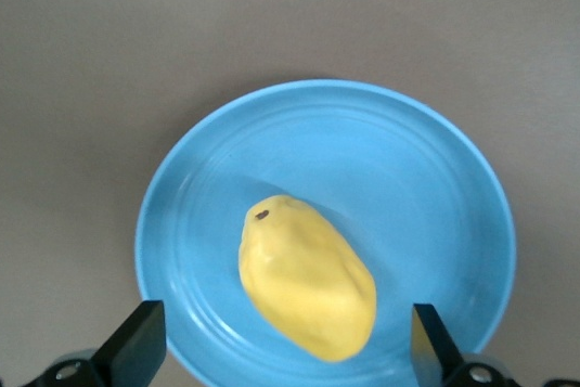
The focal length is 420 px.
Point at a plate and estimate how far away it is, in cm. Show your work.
Pixel: (407, 188)
Edges: (136, 248), (514, 248)
Size in pixels = 514 - 136 = 378 px
Real size ~ 19.6 cm
Distance from the camera = focal length * real size / size in pixels = 420 * 19.6 / 378 = 21.8 cm
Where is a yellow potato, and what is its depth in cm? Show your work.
Pixel: (306, 280)
Edges: (245, 218), (366, 339)
Size in pixels = sqrt((366 - 245)**2 + (339 - 218)**2) = 171 px
Real size ~ 8.0 cm
Distance from the camera = focal length * real size / size in pixels = 420 * 8.0 / 171 = 19.6 cm
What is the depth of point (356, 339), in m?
0.194
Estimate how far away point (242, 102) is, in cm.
20.6
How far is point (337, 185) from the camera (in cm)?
22.5
